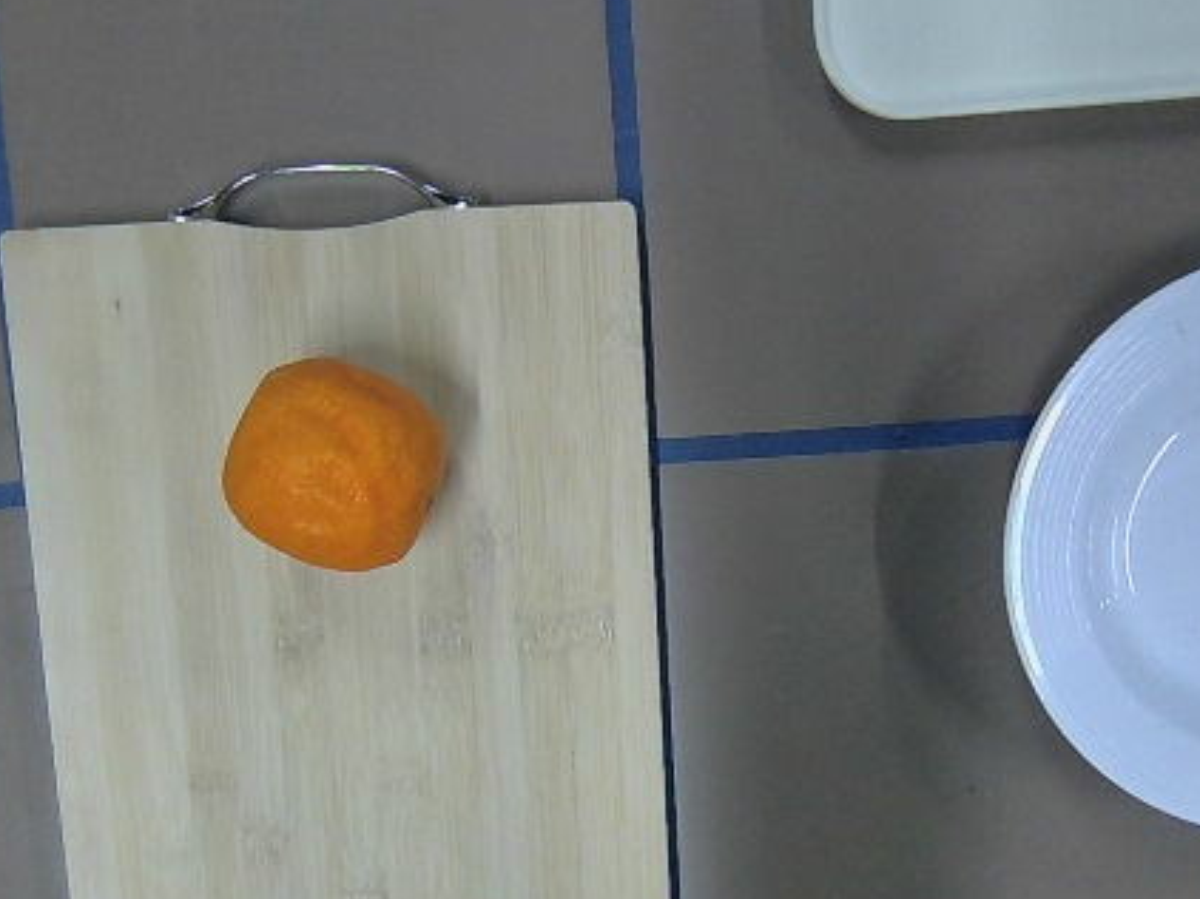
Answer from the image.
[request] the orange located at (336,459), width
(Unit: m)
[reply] Around 0.07 m
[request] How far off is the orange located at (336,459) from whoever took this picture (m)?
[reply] Around 0.44 m
